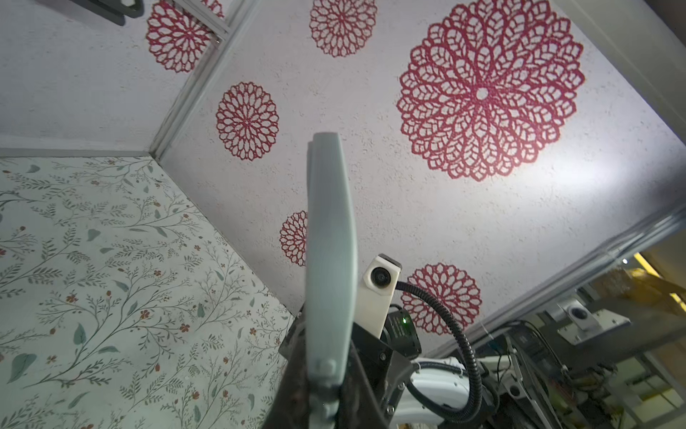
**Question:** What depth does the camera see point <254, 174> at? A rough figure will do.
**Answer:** It's about 75 centimeters away.

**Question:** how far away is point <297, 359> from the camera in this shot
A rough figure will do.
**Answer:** The depth is 8 centimeters.

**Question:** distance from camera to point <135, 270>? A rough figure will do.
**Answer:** Approximately 49 centimeters.

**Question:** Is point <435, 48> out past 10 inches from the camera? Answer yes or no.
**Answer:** Yes

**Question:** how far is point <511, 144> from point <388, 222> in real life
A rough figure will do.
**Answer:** roughly 34 centimeters

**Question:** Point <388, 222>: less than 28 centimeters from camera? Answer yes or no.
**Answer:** No

